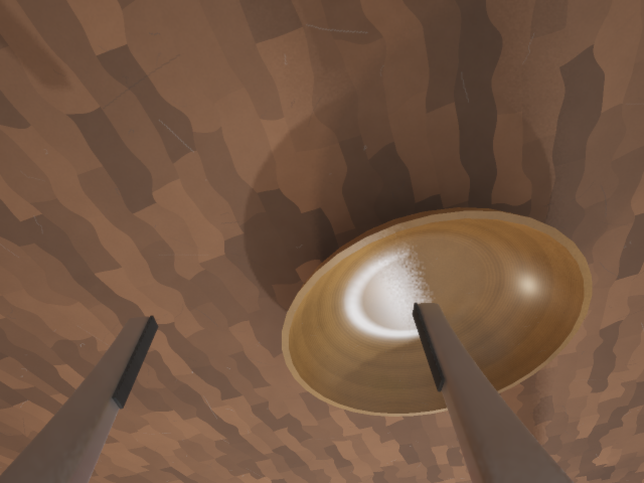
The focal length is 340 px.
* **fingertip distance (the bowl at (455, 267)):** 9.5 centimeters
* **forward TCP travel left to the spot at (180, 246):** 5.2 centimeters
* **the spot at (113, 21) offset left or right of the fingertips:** 4.8 centimeters to the left
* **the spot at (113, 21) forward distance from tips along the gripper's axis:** 5.2 centimeters
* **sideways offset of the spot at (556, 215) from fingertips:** 11.8 centimeters to the right
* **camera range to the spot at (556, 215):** 15.3 centimeters
